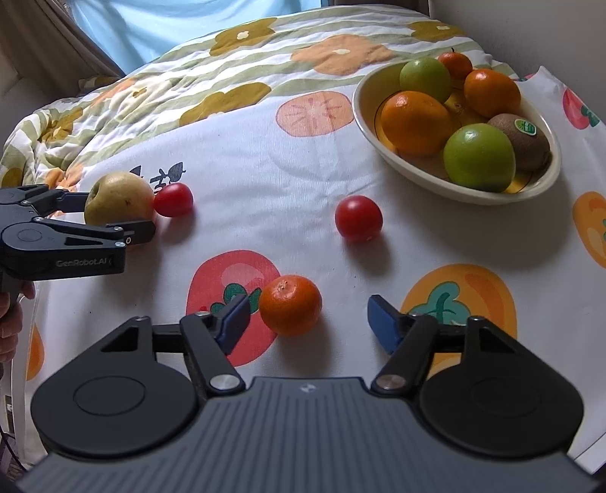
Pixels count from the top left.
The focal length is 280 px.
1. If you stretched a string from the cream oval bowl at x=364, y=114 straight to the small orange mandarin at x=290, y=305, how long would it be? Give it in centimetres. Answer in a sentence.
distance from the cream oval bowl at x=364, y=114 to the small orange mandarin at x=290, y=305 is roughly 16.9 centimetres
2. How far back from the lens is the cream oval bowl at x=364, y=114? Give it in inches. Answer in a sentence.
In camera coordinates, the cream oval bowl at x=364, y=114 has a depth of 8.8 inches.
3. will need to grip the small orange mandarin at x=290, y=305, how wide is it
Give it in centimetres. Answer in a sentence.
For the small orange mandarin at x=290, y=305, the width is 3.7 centimetres.
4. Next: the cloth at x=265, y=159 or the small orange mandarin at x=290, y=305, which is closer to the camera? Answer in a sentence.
Of the cloth at x=265, y=159 and the small orange mandarin at x=290, y=305, the camera is closer to the small orange mandarin.
